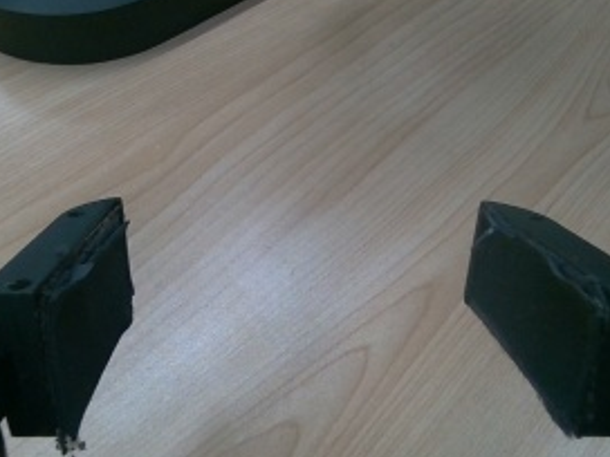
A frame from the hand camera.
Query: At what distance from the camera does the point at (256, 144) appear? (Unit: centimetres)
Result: Roughly 23.1 centimetres.
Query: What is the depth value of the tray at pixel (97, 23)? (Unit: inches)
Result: The camera is 9.0 inches from the tray at pixel (97, 23).
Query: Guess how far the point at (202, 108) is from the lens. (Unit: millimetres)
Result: 237 millimetres or so.
